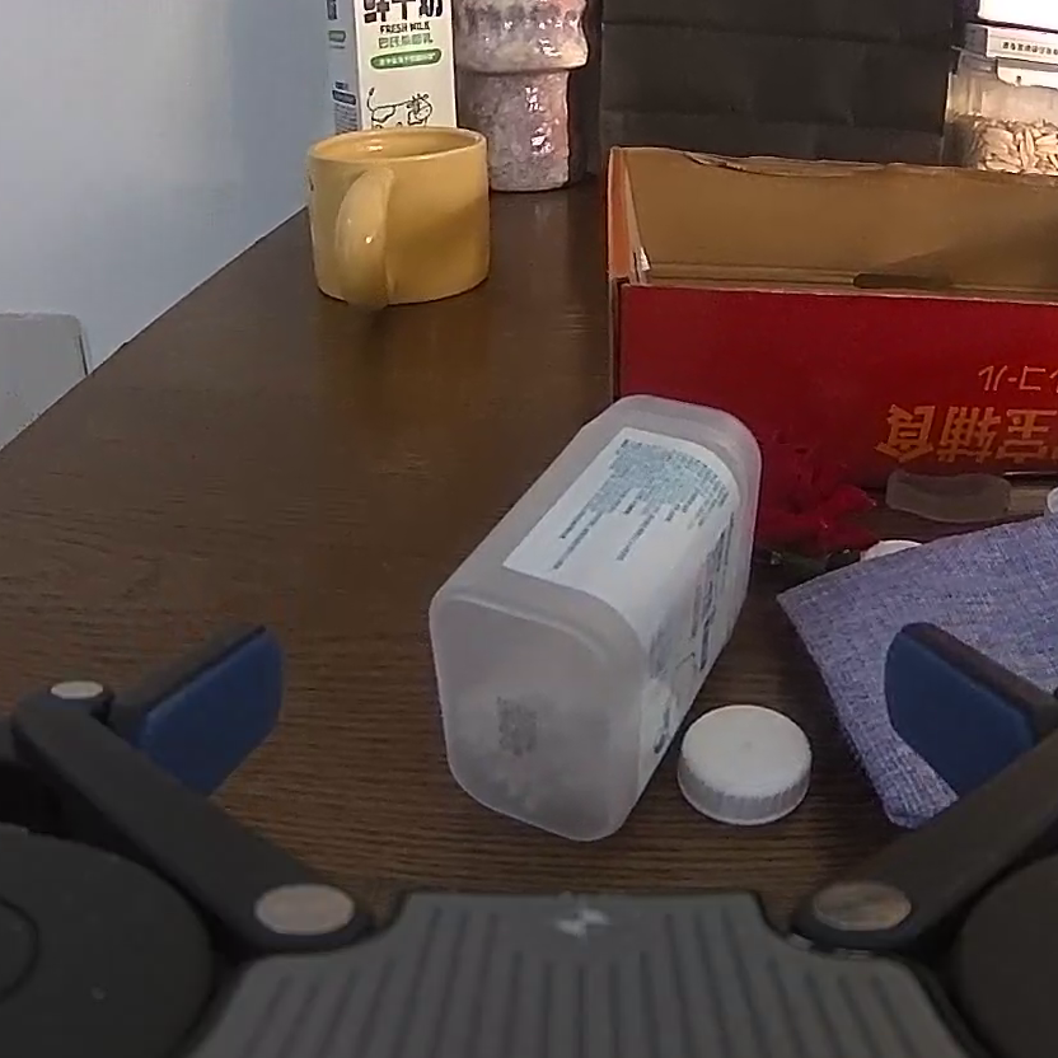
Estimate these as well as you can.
What's the actual width across the yellow mug at pixel [402, 212]?
Answer: 9.4 centimetres.
Of the two, the yellow mug at pixel [402, 212] and the loose white lid at pixel [745, 763], which is closest to the camera?
Answer: The loose white lid.
how far between the yellow mug at pixel [402, 212] and the loose white lid at pixel [745, 763]
Answer: 33.0 centimetres.
Can you tell how far the open red cardboard box at pixel [973, 378] is from the camera?
Answer: 28.5 centimetres.
